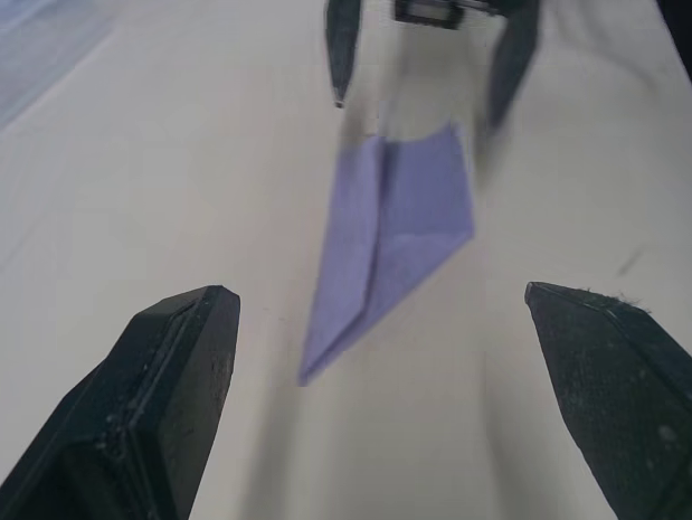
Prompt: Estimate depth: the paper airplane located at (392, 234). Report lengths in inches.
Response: 8.4 in

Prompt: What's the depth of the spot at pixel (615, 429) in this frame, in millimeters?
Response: 70 mm

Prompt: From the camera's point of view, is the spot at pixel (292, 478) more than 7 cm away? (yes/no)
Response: yes

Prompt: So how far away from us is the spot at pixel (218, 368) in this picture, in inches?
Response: 3.3 in

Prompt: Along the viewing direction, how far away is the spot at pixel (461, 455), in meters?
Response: 0.148 m

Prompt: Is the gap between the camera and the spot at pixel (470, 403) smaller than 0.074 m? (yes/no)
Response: no

